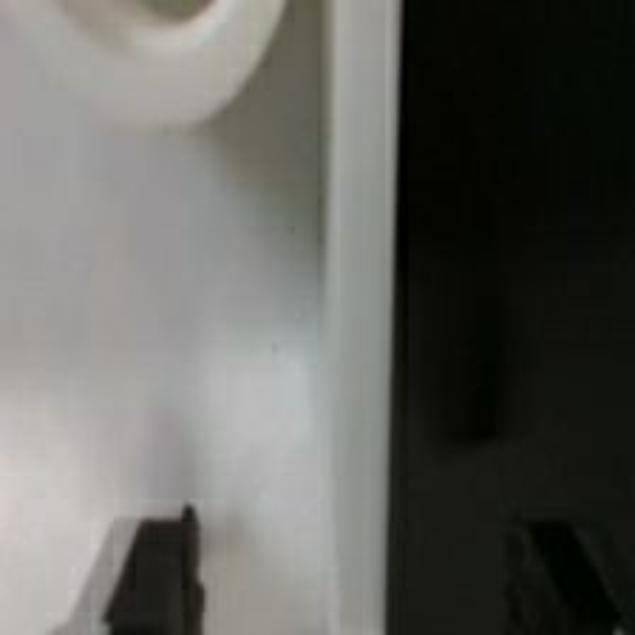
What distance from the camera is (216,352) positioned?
86 millimetres

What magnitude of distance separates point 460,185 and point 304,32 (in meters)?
0.03

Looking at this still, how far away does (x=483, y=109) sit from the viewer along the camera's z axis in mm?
81

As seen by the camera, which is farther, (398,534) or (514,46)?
(398,534)

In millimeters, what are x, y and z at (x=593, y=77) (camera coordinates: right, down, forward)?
(50, -24, 82)

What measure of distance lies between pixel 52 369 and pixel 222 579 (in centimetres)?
4.1

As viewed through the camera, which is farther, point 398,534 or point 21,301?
point 398,534

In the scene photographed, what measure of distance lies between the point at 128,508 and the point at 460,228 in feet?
0.24

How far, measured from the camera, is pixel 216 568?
0.10 metres

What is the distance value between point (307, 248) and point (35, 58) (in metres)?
0.05

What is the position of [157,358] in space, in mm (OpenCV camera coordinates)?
(-31, 5, 85)

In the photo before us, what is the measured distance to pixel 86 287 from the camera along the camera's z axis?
8.0cm

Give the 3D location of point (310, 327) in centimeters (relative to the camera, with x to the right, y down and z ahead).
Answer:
(-0.2, 0.2, 8.7)

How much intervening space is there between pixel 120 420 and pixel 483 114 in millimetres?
75

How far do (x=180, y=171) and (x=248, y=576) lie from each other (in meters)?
0.05

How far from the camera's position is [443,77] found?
7.9 cm

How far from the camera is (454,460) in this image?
97mm

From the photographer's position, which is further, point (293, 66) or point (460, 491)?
point (460, 491)

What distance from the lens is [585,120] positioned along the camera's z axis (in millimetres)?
84

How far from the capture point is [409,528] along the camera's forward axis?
0.10 metres

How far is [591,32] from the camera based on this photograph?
0.08 meters
